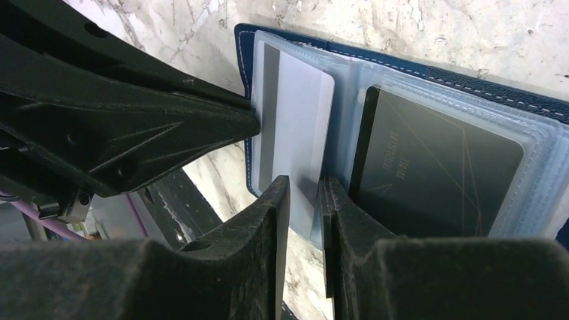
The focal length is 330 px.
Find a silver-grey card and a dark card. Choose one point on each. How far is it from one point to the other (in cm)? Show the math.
Silver-grey card: pixel (296, 109), depth ~ 14.7 cm
Dark card: pixel (435, 162), depth ~ 10.9 cm
Offset across the image ~ 5.4 cm
Depth offset = 14.7 - 10.9 = 3.8 cm
Distance = sqrt(offset across the image**2 + depth offset**2) = sqrt(5.4**2 + 3.8**2) = 6.6 cm
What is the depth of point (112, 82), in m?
0.13
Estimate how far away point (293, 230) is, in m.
0.17
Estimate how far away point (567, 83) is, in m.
0.08
